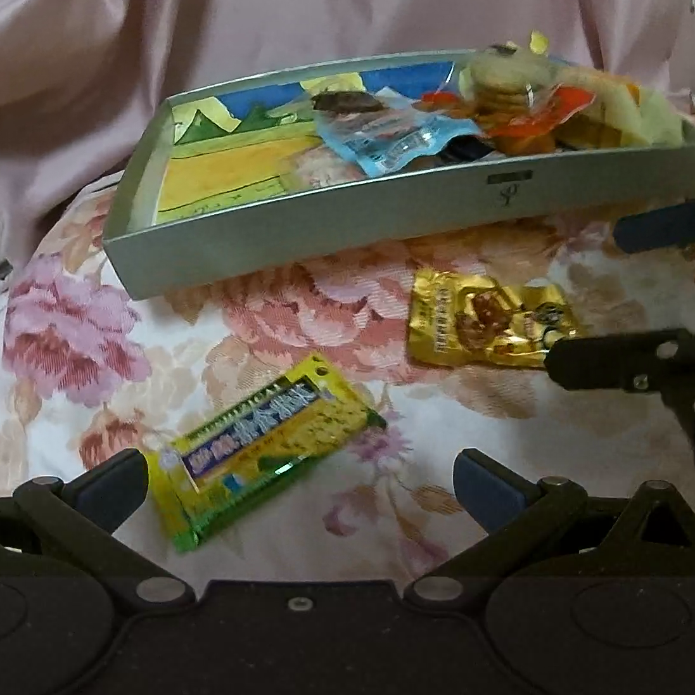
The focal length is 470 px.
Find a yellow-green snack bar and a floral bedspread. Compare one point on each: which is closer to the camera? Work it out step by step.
Yellow-green snack bar: at (267, 451), depth: about 20.1 cm
Floral bedspread: at (74, 334), depth: about 25.1 cm
Compare the depths: 20.1 < 25.1
Closer to the camera: yellow-green snack bar
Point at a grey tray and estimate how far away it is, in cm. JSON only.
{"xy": [359, 220], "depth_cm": 19.3}
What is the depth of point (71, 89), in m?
0.31
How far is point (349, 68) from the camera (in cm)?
36.7
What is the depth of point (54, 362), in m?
0.24
